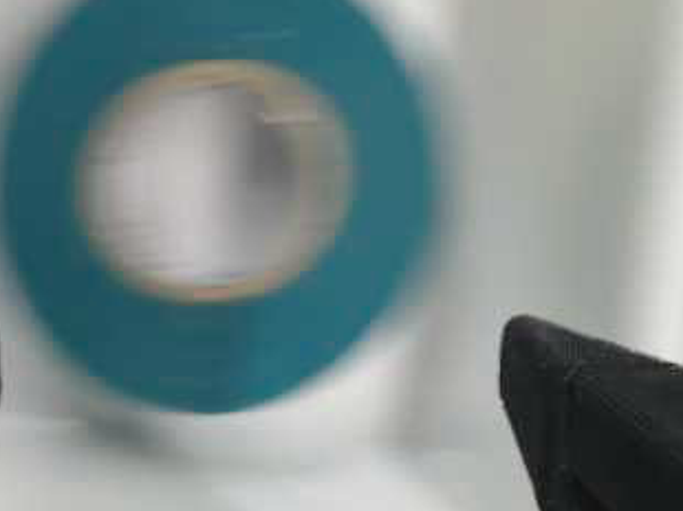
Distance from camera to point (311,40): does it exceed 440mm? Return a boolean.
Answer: False
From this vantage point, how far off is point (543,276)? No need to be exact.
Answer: 230mm or so.
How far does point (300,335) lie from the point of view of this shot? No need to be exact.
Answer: Depth: 214mm.
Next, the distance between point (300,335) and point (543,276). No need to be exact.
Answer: Best guess: 42mm.
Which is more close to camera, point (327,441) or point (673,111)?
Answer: That's point (673,111).
